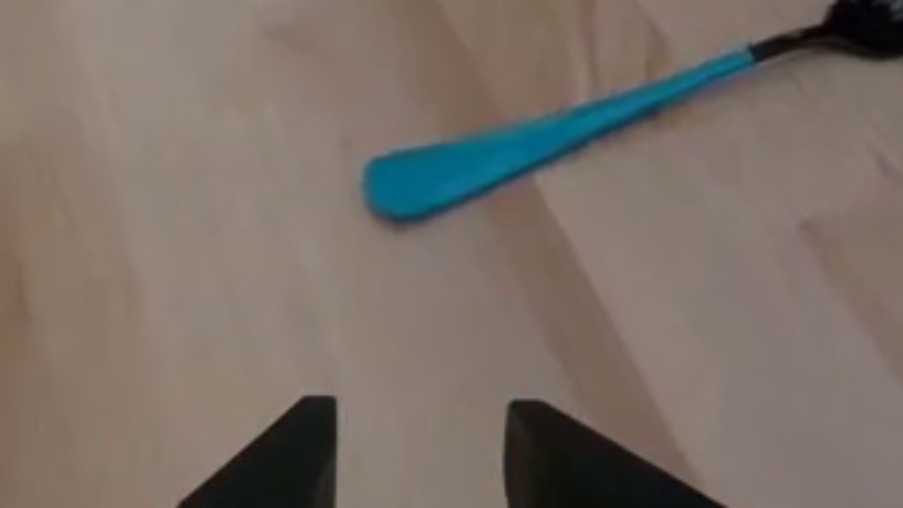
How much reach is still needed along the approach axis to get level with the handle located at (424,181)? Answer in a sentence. Ignoring sideways offset, the handle located at (424,181) is ahead of the fingertips along the tool axis by 11 cm.
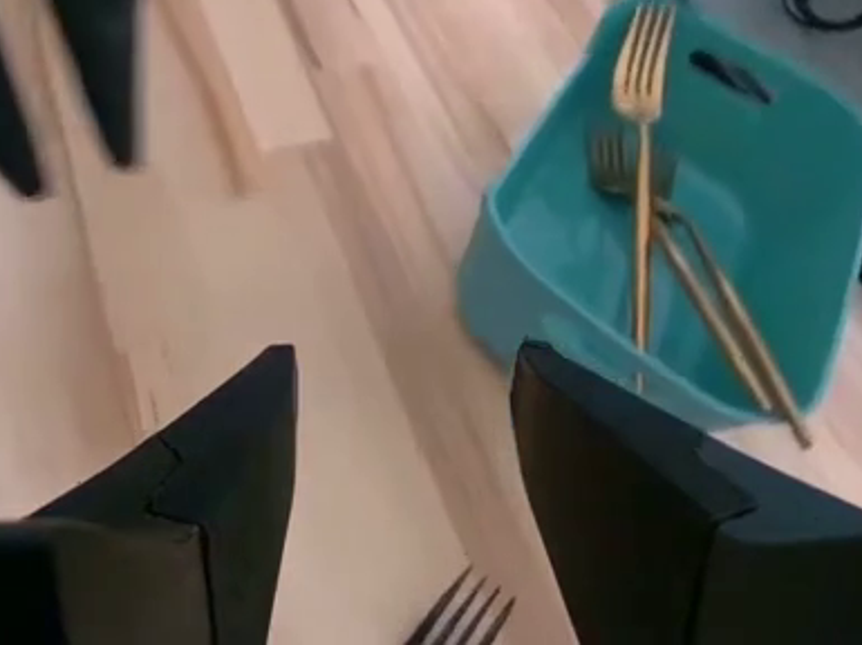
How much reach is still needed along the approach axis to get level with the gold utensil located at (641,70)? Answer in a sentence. Ignoring sideways offset, the gold utensil located at (641,70) is ahead of the fingertips along the tool axis by 29 cm.
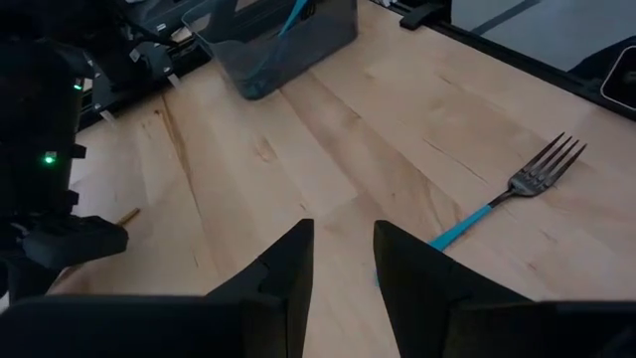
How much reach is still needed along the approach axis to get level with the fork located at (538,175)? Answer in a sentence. Ignoring sideways offset, the fork located at (538,175) is ahead of the fingertips along the tool axis by 13 cm.
